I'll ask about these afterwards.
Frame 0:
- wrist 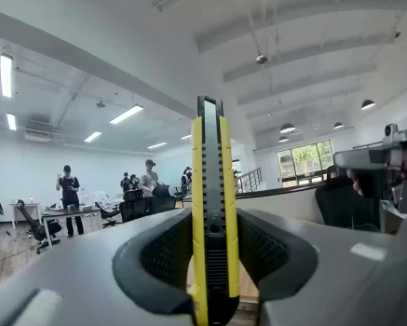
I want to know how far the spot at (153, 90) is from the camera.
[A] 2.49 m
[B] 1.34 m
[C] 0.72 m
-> [B]
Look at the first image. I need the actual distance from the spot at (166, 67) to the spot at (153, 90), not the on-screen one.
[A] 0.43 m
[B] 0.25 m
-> [A]
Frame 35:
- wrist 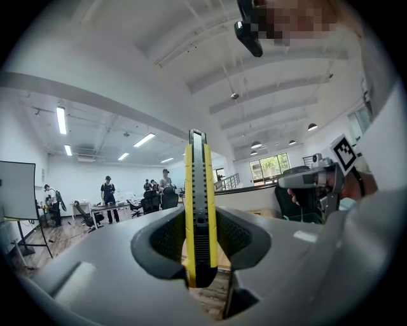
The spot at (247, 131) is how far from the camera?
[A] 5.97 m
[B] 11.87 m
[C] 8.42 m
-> [A]
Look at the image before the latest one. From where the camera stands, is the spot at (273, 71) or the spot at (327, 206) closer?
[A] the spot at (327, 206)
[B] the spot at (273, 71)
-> [A]
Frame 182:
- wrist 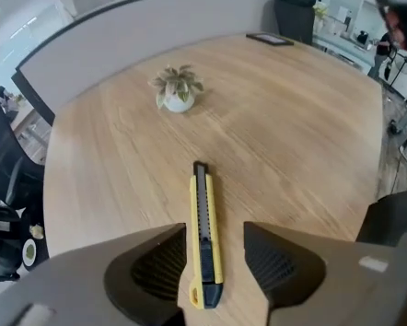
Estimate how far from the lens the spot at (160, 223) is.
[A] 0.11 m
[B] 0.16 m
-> [B]
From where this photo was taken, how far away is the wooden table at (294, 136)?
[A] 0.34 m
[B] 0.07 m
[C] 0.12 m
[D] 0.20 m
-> [D]
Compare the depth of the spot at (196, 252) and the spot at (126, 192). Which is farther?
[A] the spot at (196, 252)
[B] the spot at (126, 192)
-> [B]
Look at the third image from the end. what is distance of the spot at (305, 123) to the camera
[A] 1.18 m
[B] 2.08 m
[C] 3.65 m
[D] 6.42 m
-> [D]
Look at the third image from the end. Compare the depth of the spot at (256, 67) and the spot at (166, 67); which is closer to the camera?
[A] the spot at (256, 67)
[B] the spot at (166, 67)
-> [B]
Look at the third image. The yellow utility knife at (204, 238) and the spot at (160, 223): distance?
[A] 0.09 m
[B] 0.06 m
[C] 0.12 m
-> [B]
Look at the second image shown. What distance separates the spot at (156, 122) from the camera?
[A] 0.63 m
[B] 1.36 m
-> [B]
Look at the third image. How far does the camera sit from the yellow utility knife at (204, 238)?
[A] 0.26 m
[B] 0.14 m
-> [B]
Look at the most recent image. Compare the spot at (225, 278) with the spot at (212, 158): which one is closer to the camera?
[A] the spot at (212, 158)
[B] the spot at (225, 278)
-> [B]
